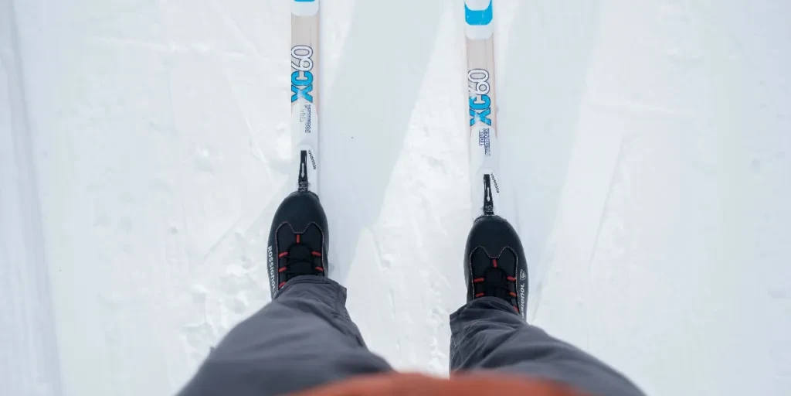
**Find the distance between the black ski boot @ column 297, row 240 and the camera.
1. 27 centimeters 2. 41 centimeters 3. 98 centimeters 4. 63 centimeters**
3

**Can you tell whether the black ski boot @ column 297, row 240 is broader than 22 centimeters?
1. No 2. Yes**
1

